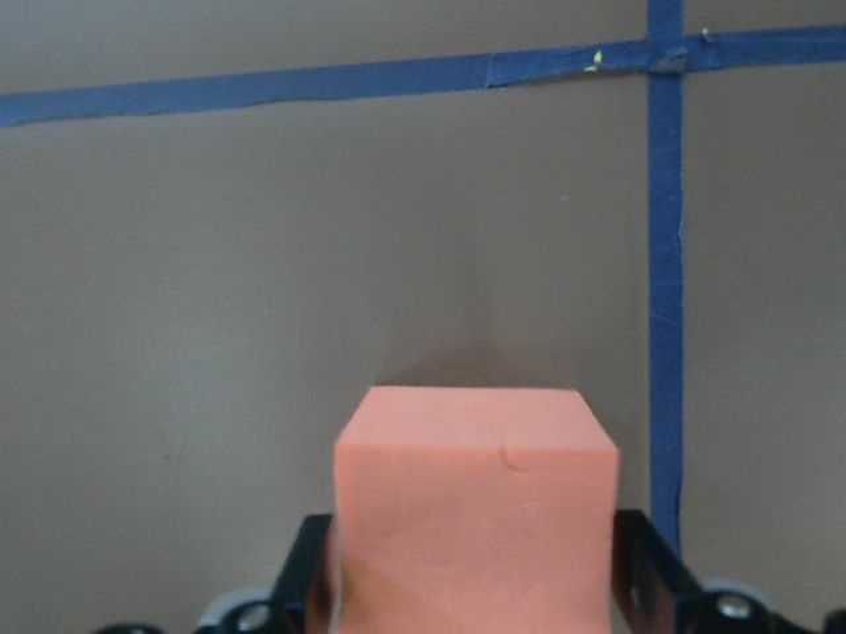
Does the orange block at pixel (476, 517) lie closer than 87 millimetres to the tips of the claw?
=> yes
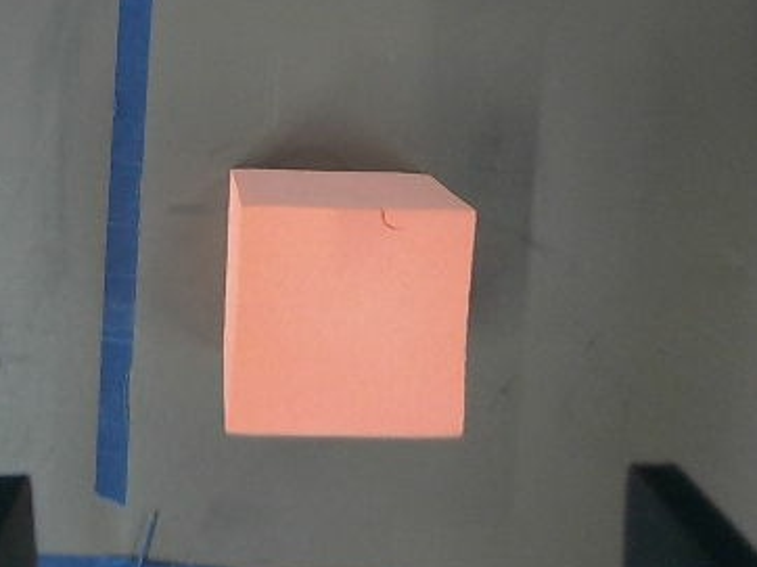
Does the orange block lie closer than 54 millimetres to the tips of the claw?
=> no
